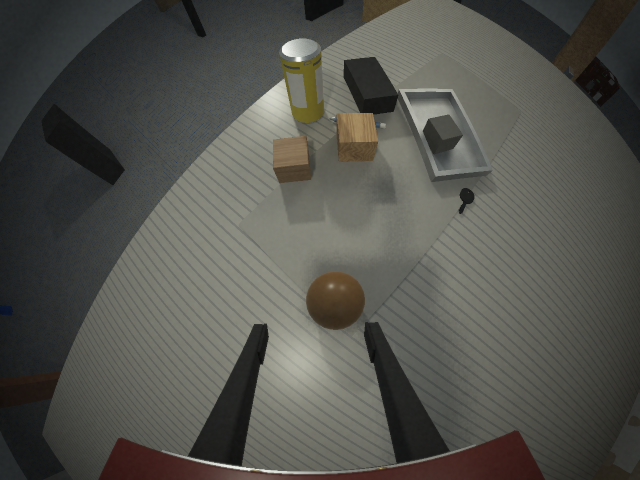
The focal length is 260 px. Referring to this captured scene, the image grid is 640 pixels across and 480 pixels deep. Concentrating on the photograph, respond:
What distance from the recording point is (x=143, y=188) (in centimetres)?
115.2

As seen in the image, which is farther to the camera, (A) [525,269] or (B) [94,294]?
(B) [94,294]

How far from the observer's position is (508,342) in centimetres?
29.3

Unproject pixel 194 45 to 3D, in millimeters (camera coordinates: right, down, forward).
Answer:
(-964, -1493, 1440)

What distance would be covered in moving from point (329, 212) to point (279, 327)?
0.165 meters

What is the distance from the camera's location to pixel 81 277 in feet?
3.465

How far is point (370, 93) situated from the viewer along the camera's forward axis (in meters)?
0.346

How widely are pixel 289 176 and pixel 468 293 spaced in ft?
0.971

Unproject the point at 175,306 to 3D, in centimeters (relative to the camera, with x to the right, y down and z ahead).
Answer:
(-20.9, 9.6, 32.9)

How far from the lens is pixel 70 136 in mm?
754

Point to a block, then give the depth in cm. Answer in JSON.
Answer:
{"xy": [291, 159], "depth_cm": 31.9}

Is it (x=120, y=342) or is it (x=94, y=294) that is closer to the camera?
(x=120, y=342)

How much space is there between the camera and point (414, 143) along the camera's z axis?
14.53 inches

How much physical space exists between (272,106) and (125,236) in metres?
1.183

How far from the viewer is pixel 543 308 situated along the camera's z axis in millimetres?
300

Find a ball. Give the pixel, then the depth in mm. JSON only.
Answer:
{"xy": [335, 300], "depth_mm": 256}

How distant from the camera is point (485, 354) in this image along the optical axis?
293 mm

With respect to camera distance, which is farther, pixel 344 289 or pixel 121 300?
pixel 121 300

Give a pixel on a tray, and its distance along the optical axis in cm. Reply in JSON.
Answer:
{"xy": [449, 158], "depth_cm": 35.8}

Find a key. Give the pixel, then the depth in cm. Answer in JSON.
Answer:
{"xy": [466, 198], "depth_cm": 34.2}

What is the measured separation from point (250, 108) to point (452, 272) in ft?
1.360

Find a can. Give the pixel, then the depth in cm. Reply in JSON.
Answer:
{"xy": [303, 79], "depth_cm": 29.0}
